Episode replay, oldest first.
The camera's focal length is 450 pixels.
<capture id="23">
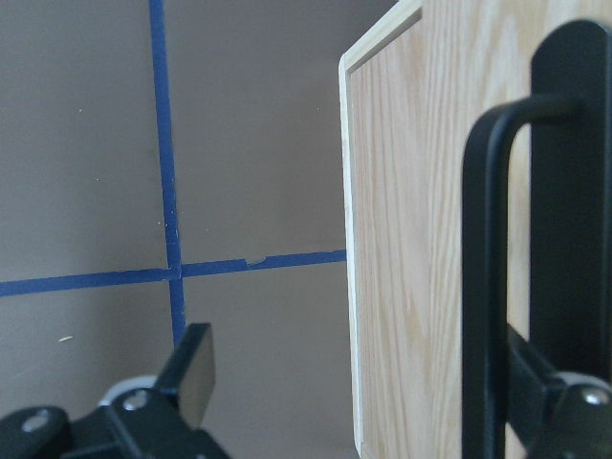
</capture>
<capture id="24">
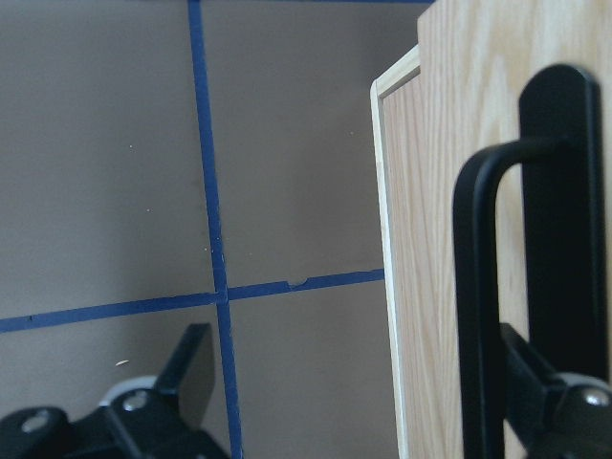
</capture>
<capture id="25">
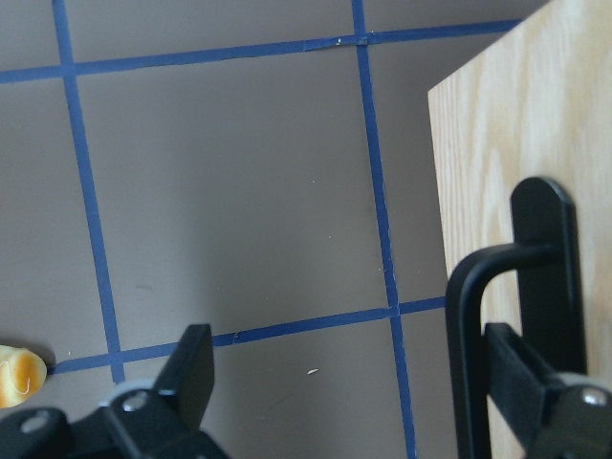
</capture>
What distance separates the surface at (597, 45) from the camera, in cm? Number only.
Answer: 13.6
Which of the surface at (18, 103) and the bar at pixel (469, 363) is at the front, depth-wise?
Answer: bar at pixel (469, 363)
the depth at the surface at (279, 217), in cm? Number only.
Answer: 37.7
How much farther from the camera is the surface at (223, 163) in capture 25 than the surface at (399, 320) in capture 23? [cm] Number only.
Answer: 8.0
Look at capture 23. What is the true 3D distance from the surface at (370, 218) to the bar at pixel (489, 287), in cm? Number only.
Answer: 20.1
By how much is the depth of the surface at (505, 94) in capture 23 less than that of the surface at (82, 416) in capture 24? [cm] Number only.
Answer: 15.1
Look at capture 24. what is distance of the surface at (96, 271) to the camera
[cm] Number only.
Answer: 33.2
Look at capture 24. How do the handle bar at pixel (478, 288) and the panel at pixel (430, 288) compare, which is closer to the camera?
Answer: handle bar
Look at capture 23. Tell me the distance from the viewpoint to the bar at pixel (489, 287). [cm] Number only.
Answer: 12.5
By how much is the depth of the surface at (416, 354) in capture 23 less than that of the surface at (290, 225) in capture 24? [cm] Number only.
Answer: 9.0
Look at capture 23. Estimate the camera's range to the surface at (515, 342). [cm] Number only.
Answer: 12.7
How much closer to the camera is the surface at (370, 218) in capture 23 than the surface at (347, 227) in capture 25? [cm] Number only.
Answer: 6.0
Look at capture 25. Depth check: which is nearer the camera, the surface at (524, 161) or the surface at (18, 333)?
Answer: surface at (524, 161)
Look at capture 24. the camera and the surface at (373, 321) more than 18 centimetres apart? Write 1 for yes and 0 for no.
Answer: 1
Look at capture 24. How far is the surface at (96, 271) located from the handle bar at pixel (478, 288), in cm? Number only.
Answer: 29.2
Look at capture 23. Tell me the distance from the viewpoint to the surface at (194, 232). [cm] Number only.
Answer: 33.8
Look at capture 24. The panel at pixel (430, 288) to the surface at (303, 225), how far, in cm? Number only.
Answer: 11.4
